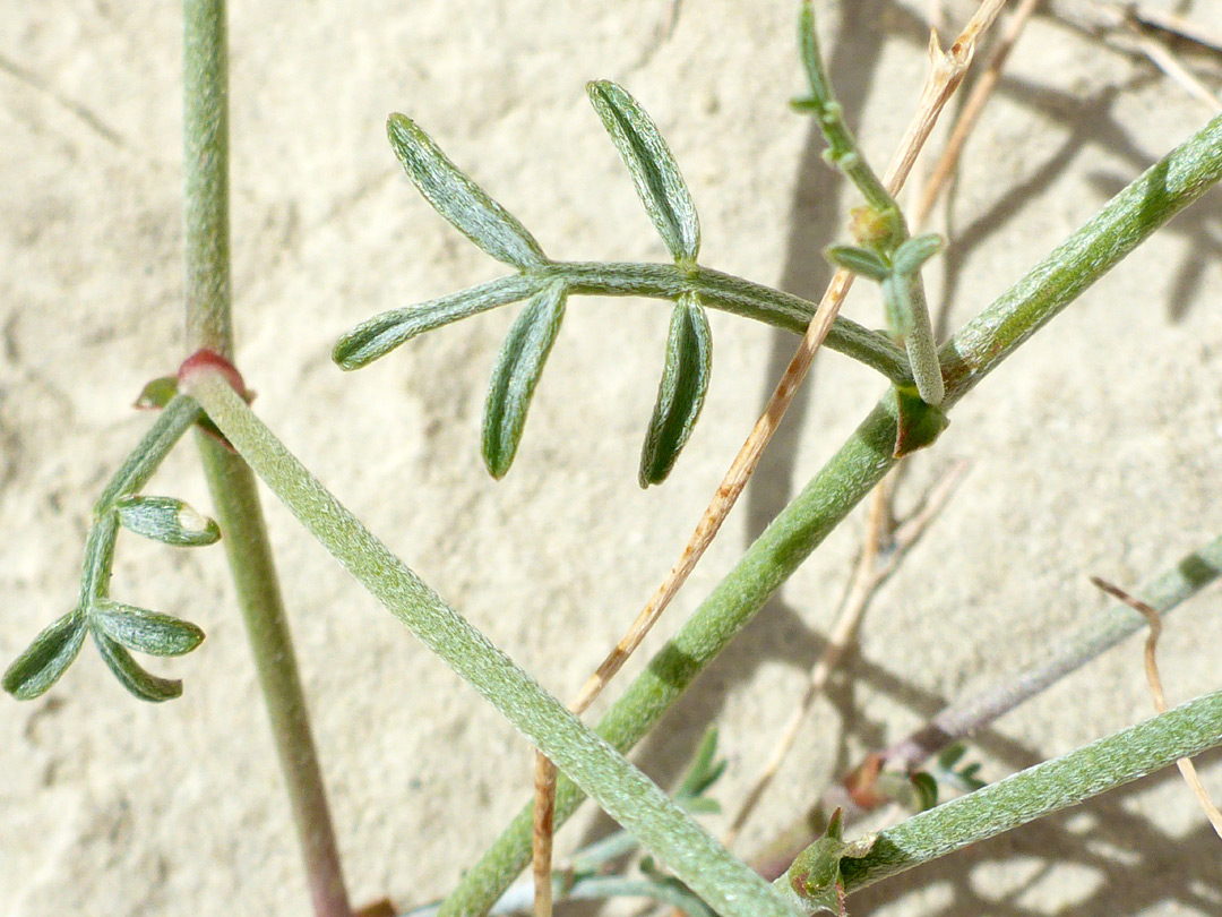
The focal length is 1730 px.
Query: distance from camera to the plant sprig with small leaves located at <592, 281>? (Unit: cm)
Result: 9.0
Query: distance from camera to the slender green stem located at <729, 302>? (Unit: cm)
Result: 9.1
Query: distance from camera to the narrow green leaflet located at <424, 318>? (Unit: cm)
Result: 9.1
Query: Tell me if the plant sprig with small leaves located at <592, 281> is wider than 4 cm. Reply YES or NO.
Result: NO
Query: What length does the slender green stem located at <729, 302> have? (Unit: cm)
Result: 1.9
